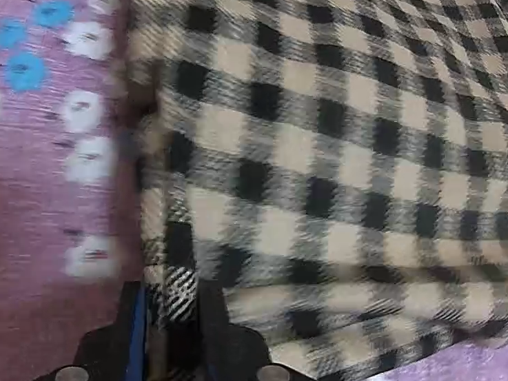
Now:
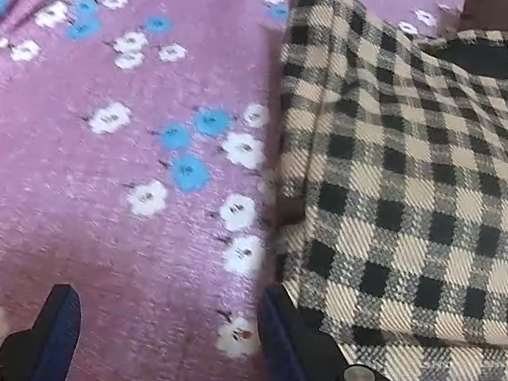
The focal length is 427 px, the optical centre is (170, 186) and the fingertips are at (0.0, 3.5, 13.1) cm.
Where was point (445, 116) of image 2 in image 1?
out of view
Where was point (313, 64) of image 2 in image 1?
out of view
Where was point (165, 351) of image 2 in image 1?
[8, 284]
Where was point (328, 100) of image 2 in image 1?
out of view
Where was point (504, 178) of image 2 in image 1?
[403, 66]
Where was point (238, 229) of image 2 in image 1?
[82, 131]
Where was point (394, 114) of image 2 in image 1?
out of view
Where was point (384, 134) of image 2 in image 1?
[255, 10]
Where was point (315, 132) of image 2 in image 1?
[170, 5]
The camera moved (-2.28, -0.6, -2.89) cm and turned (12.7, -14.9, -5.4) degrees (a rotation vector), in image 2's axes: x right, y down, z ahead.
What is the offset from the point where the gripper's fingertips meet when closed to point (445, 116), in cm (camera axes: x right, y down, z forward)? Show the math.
Same point in image 1: out of view, so can't triangulate
Depth ~ 19.8 cm
Right of the camera ~ 15.2 cm
Down from the camera ~ -3.9 cm
From the fingertips = (right, down, depth) - fingertips = (15.2, -3.9, 19.8) - (0.0, 3.5, 13.1) = (15.2, -7.4, 6.7) cm
Between the fingers? no
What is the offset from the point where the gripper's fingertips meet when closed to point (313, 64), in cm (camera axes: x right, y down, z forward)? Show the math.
Same point in image 1: out of view, so can't triangulate
Depth ~ 23.4 cm
Right of the camera ~ 8.4 cm
Down from the camera ~ -7.2 cm
From the fingertips = (right, down, depth) - fingertips = (8.4, -7.2, 23.4) - (0.0, 3.5, 13.1) = (8.4, -10.7, 10.3) cm
Between the fingers? no
